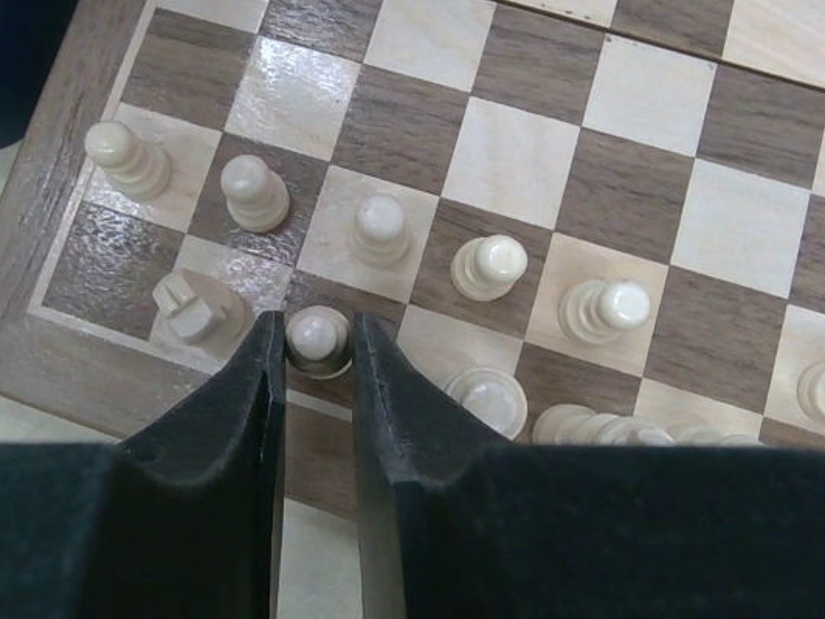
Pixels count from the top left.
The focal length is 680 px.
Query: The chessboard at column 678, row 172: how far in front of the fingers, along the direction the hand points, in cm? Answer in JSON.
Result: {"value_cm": 4.6}
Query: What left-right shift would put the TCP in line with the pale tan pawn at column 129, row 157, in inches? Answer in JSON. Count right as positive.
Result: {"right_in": -1.8}
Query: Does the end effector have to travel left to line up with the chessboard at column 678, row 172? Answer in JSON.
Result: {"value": false}
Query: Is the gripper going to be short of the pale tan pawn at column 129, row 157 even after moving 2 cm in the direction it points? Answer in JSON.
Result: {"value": true}
